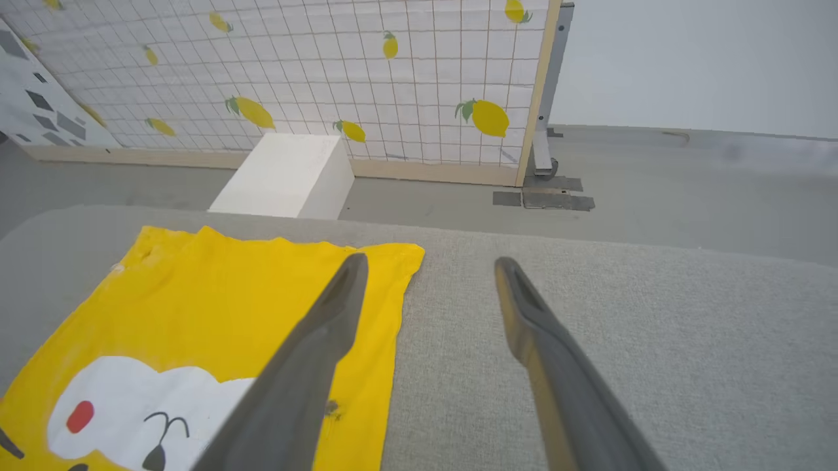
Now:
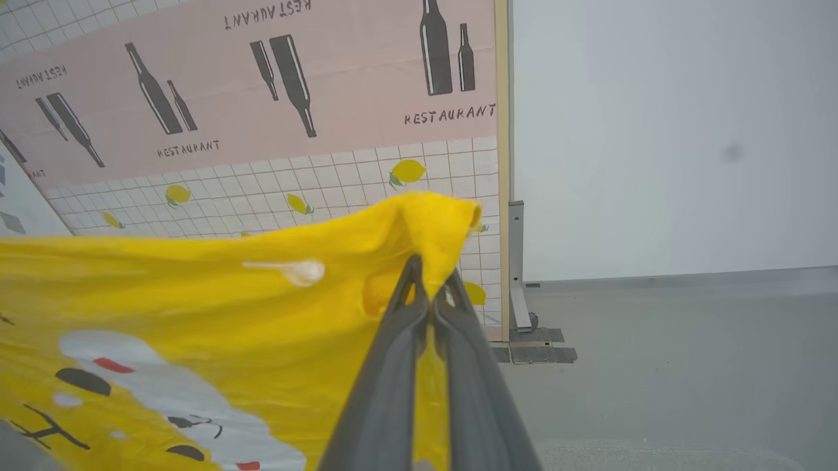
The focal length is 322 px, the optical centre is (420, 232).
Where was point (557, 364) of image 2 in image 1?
[572, 211]
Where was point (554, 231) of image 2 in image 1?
[600, 57]
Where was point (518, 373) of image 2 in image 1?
[530, 217]
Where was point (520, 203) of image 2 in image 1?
[570, 5]
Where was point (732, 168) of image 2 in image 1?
out of view
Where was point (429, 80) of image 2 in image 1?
out of view
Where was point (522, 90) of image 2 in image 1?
out of view
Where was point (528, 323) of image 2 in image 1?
[547, 166]
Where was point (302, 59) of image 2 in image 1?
out of view
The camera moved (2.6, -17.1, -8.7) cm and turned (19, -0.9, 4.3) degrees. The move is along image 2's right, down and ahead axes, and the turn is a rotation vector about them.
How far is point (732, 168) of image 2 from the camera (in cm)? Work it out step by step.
Match in image 1: out of view, so can't triangulate
Estimated depth ~ 74.3 cm
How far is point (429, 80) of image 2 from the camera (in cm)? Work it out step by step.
Match in image 1: out of view, so can't triangulate
Estimated depth ~ 56.9 cm
